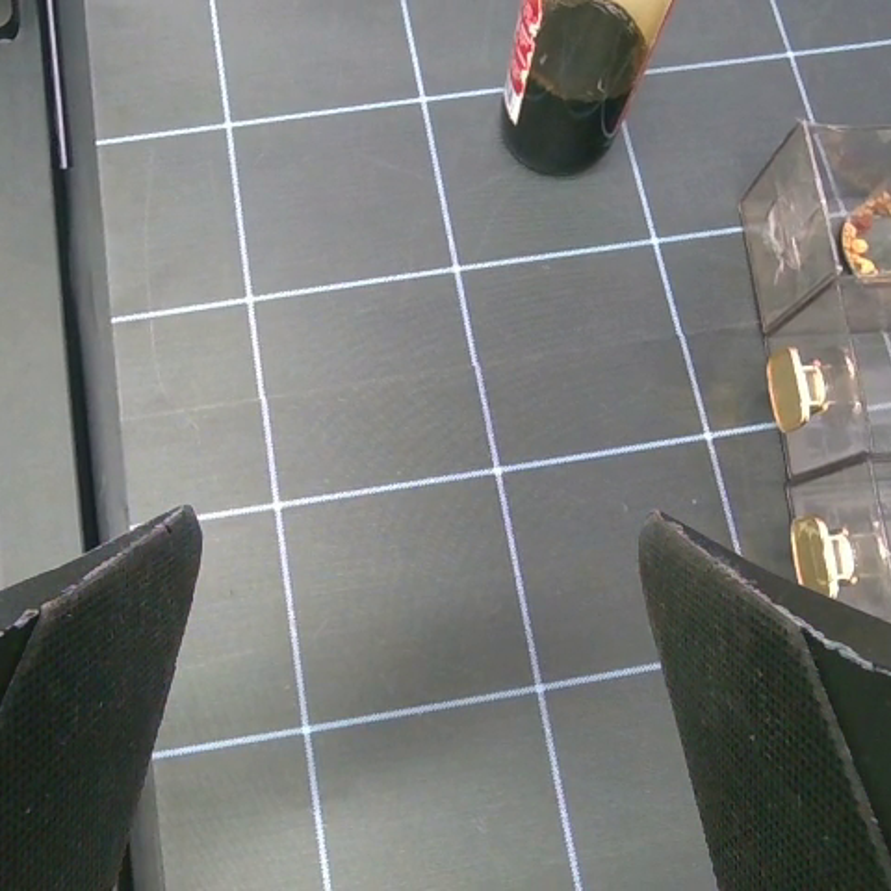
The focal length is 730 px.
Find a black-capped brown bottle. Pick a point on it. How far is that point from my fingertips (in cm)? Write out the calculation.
Where the fingertips would meet: pixel (416, 532), depth ~ 14.9 cm
Black-capped brown bottle: pixel (581, 51), depth ~ 30.8 cm
Forward = object depth - fingertip depth = 30.8 - 14.9 = 15.9 cm
Right of the fingertips ~ 6.8 cm
Down from the fingertips ~ -18.6 cm
Straight-line distance = sqrt(forward**2 + right**2 + down**2) = sqrt(15.9**2 + 6.8**2 + (-18.6)**2) = 25.4 cm
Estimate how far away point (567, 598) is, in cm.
34.5
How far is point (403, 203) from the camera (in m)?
0.389
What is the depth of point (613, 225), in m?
0.390
